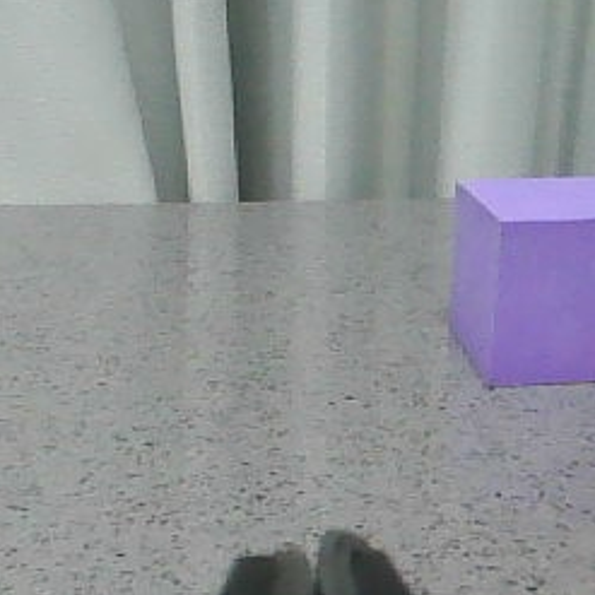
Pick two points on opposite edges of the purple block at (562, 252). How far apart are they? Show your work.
True size ≈ 7.6 cm
Opposite edges: (562, 179), (562, 381)
Size in the image = 381 - 179 = 202 px
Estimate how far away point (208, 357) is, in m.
0.436
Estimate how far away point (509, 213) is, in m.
0.399
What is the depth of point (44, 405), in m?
0.395
